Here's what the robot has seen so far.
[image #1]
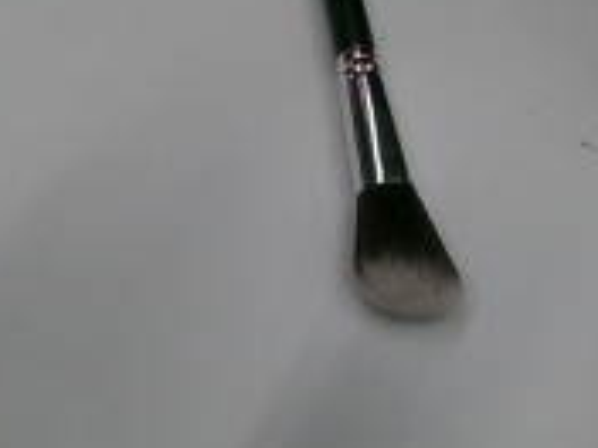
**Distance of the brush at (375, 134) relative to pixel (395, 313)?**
4.8 cm

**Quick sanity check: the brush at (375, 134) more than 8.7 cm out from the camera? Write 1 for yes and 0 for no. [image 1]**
1

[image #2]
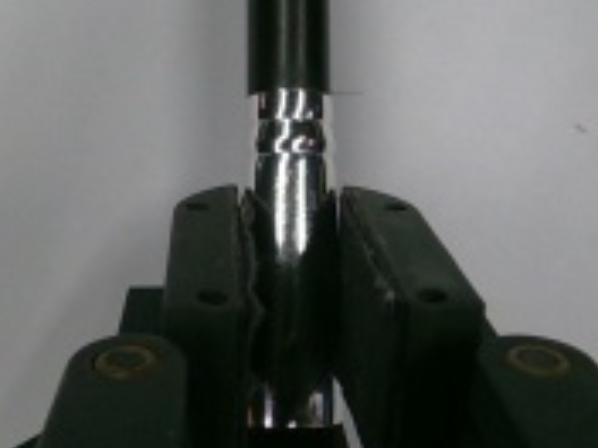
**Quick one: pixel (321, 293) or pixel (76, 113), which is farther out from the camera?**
pixel (76, 113)

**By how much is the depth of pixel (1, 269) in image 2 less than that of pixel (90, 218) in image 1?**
7.0 cm

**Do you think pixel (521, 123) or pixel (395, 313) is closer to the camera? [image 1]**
pixel (395, 313)

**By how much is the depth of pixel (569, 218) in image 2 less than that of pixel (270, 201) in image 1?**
6.8 cm

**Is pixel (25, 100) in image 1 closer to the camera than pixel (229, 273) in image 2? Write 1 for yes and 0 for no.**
0

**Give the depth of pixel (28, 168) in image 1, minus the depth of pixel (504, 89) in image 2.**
6.5 cm

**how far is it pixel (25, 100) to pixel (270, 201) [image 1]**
7.6 cm

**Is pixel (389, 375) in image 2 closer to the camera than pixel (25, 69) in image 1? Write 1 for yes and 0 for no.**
1

